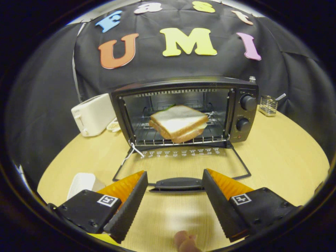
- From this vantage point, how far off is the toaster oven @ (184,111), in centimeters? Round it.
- Looks like 26 centimeters.
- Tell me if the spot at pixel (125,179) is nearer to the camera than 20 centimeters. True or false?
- True.
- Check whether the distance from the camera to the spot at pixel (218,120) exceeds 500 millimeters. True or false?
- False.
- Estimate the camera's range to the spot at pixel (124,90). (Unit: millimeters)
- 209 millimeters.
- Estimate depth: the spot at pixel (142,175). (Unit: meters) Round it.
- Maybe 0.13 meters.
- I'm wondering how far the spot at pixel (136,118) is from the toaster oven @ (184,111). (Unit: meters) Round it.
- Best guess: 0.13 meters.
